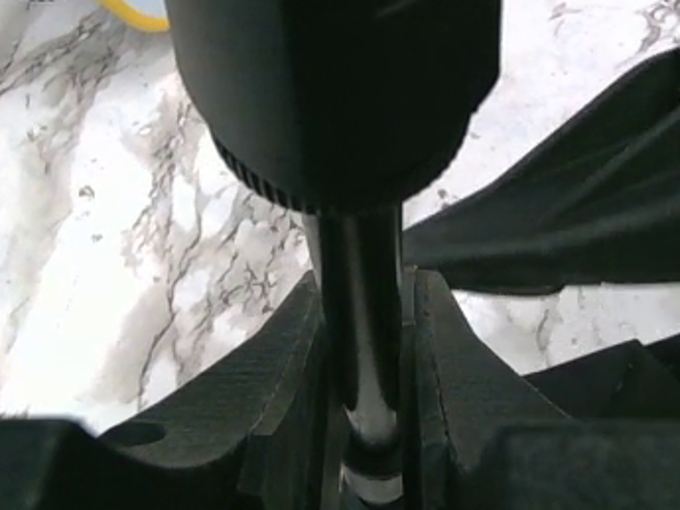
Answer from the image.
* **point (265, 89) z-depth (metres):** 0.068
* **closest to lens, point (30, 331) or point (623, 119):** point (623, 119)
* **nearer of point (24, 50) and point (182, 28):** point (182, 28)
* **measured depth of point (66, 337) (metres):** 0.346
